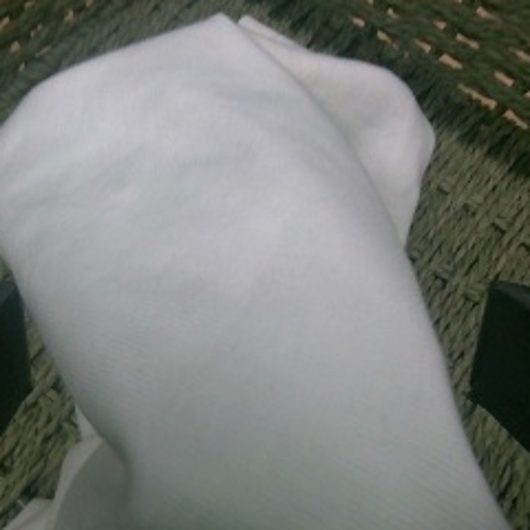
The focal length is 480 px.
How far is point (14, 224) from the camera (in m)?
0.090
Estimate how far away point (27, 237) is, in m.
0.086
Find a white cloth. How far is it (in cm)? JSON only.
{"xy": [199, 171], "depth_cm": 8.1}
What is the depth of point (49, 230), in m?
0.084
